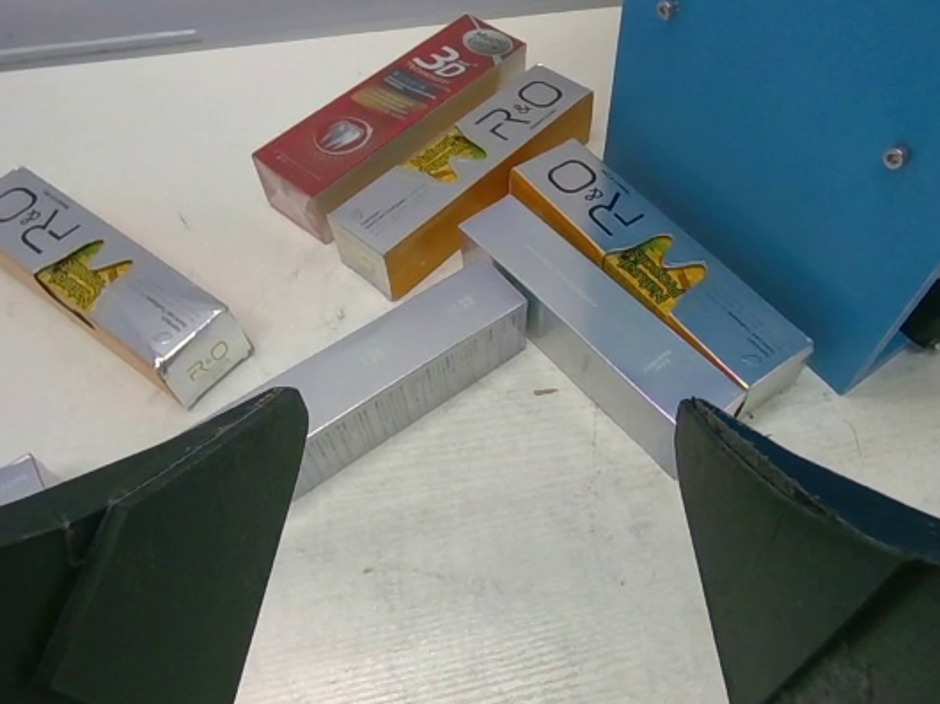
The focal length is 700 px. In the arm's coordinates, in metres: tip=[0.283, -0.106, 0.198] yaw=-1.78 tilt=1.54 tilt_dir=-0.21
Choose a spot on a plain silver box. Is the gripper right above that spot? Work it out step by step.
Plain silver box: pixel (399, 366)
Where the gripper would land: (501, 633)
Offset right in the picture ≈ -0.049 m
Offset up in the picture ≈ 0.106 m
Picture right, in the arm's axes = (cos(yaw), sin(yaw)) = (cos(-1.78), sin(-1.78)) = (-0.208, -0.978)
Picture up, in the arm's axes = (-sin(yaw), cos(yaw)) = (0.978, -0.208)
Move = offset right × picture right + offset up × picture up = -0.049 × (-0.208, -0.978) + 0.106 × (0.978, -0.208) = (0.114, 0.026) m
Target = tip + move = (0.283, -0.106) + (0.114, 0.026) = (0.397, -0.080) m
Distance to move = √(0.114² + 0.026²) = 0.117 m
Lined up (within 0.02 m)? 0.117 ≥ 0.02, so no
